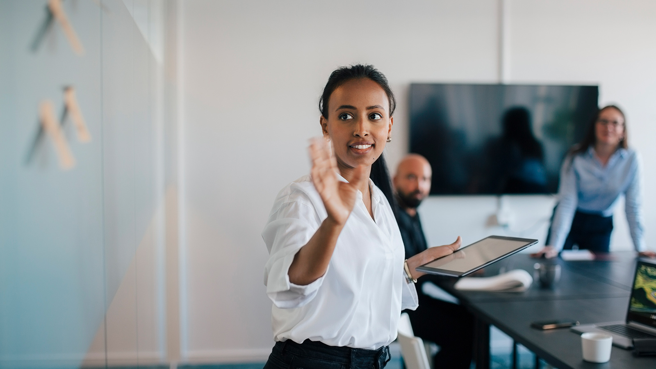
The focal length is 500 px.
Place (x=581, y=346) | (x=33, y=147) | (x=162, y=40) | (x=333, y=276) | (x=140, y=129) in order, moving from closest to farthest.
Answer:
(x=33, y=147)
(x=333, y=276)
(x=581, y=346)
(x=140, y=129)
(x=162, y=40)

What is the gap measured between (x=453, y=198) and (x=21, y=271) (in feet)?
11.4

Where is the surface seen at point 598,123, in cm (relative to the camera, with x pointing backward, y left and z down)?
(-316, -171, -39)

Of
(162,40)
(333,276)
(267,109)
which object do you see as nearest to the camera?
(333,276)

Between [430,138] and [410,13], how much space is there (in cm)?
96

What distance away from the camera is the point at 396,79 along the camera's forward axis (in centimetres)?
378

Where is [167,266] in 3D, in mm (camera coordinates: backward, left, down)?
(-3520, 1138, 578)

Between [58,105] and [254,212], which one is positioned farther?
[254,212]

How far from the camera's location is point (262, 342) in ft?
12.2

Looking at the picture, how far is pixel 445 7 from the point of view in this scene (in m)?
3.76

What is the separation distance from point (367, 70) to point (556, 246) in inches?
101

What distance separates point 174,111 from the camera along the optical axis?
3492 mm

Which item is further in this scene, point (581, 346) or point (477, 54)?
point (477, 54)

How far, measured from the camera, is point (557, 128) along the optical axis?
3871mm

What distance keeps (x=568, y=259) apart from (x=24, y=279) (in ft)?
9.54

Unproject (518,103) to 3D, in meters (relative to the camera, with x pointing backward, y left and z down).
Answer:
(-3.82, -1.46, -0.62)

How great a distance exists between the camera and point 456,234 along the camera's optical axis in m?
3.91

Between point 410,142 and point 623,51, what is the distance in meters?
1.87

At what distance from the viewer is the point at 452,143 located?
12.5ft

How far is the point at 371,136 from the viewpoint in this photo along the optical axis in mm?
1050

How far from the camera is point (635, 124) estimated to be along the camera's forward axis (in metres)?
3.97

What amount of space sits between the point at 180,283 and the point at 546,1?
3499 millimetres
